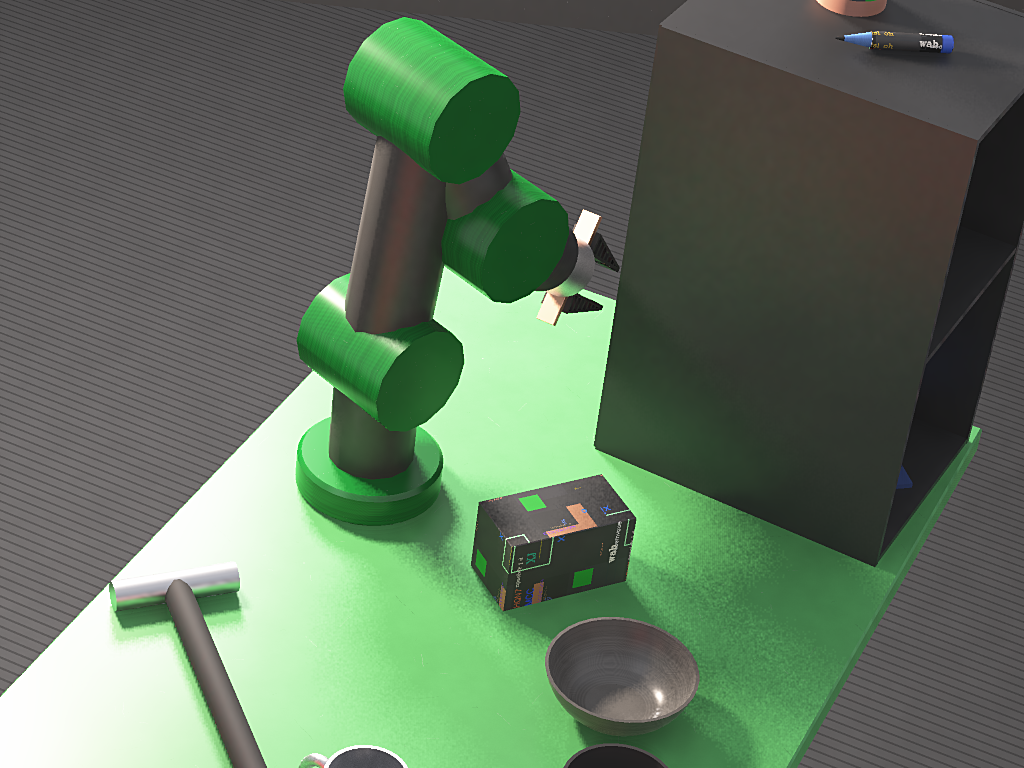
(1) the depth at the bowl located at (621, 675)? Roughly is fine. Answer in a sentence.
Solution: Its depth is about 2.4m.
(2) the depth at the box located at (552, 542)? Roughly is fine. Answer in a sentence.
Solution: Its depth is about 2.4m.
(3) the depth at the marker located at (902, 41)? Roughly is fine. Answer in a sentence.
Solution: Its depth is about 2.4m.
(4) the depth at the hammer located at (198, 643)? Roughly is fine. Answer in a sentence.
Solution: Its depth is about 2.3m.
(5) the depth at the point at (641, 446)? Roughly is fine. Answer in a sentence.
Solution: Its depth is about 2.6m.
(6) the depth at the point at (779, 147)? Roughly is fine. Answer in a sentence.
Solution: Its depth is about 2.4m.
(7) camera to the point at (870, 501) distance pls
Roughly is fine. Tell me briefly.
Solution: Depth: 2.5m.
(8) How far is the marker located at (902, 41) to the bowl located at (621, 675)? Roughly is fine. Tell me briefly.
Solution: Estimated: 0.6m.
